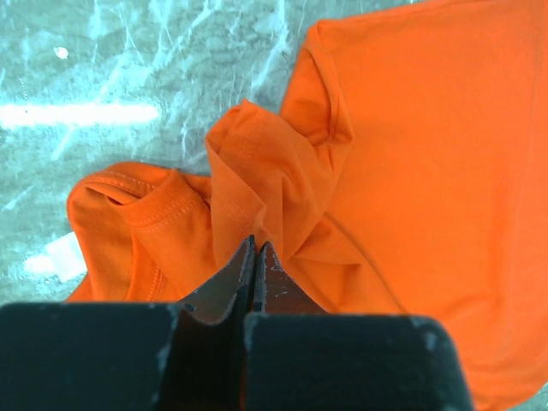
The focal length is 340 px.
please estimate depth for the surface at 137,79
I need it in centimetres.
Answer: 22.2 centimetres
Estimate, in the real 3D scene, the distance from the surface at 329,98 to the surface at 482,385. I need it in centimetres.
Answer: 36.6 centimetres
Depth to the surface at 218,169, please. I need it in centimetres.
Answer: 19.9 centimetres
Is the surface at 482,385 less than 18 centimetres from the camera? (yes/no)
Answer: No
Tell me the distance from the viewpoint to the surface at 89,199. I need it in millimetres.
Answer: 211 millimetres
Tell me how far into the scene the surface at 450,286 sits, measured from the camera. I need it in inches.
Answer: 13.0 inches
